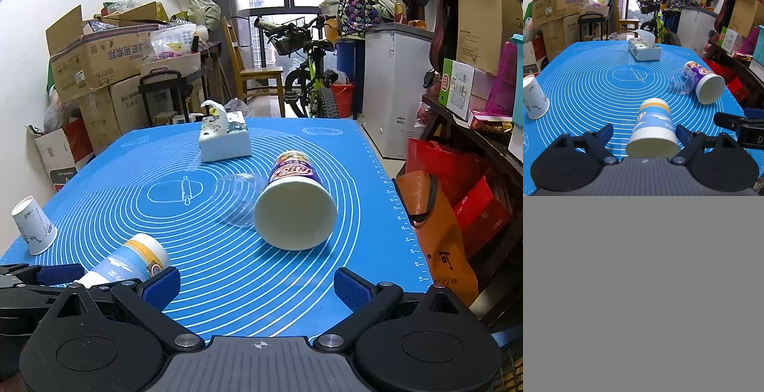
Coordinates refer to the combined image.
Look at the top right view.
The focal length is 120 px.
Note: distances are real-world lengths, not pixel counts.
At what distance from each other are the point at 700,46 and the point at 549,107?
1507 mm

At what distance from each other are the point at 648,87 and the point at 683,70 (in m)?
0.125

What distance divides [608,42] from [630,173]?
59.8 centimetres

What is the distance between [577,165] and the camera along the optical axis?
48 mm

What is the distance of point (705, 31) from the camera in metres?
1.068

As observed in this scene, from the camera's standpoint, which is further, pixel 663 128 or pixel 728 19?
pixel 728 19

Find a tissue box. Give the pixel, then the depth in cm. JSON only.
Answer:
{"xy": [645, 50], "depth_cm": 36.1}

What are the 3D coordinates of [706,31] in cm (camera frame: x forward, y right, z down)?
(106.7, 73.5, -77.7)

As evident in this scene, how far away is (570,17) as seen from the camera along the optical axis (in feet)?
1.800

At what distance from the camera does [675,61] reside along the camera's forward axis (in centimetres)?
42.2

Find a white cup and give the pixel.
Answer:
(533,99)

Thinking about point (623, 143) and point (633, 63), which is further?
point (633, 63)

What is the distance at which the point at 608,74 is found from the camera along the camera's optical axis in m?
0.307

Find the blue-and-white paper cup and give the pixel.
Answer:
(653, 128)

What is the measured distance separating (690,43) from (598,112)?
56.41 inches

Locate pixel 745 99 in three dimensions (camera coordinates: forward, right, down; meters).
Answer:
(0.621, 0.759, 0.011)

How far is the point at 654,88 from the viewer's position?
28.2 centimetres

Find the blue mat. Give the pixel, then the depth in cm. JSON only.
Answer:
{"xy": [585, 89], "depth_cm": 25.4}

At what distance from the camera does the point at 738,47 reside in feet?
2.191

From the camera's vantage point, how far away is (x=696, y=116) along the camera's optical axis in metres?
0.231
